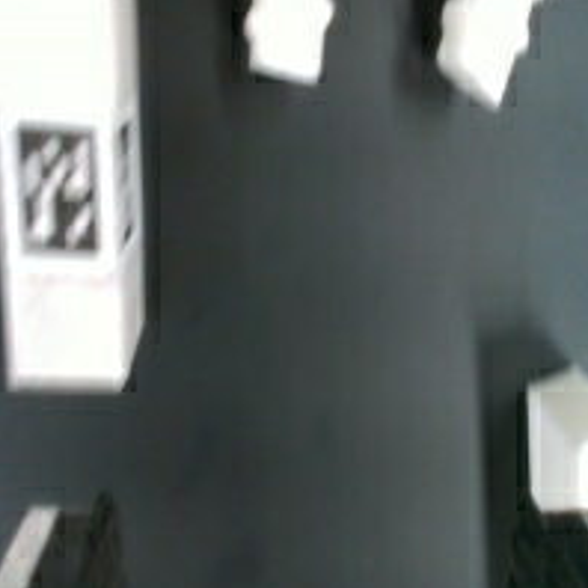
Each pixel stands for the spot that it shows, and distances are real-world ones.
[INFO] Euclidean the spot at pixel (206, 99)–the spot at pixel (96, 221): 3.9 centimeters
[INFO] depth reading for the spot at pixel (96, 221): 11.4 centimeters
[INFO] depth of the spot at pixel (206, 99): 13.7 centimeters
